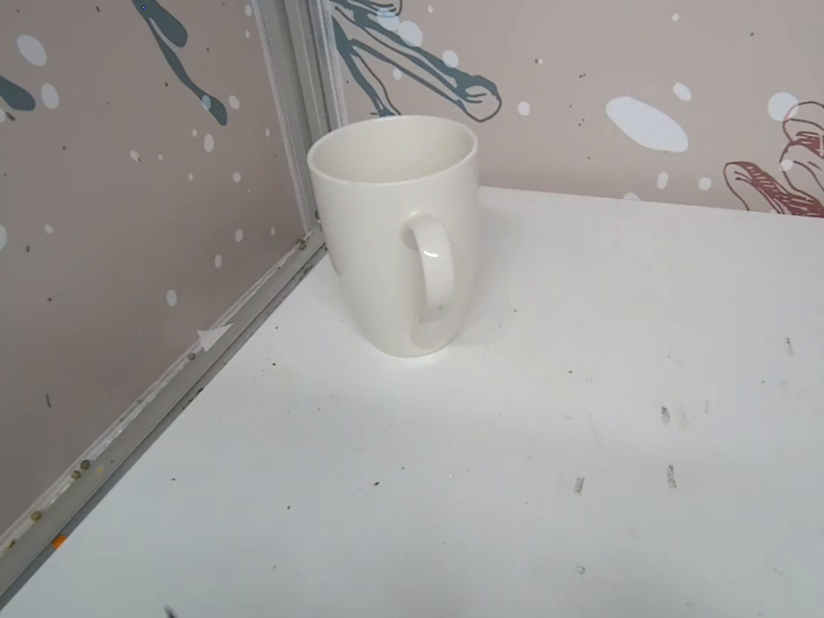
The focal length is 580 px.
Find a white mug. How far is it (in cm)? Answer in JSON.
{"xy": [394, 238], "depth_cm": 26.0}
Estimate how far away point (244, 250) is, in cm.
45.9
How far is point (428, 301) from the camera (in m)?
0.25
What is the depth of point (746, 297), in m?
0.34
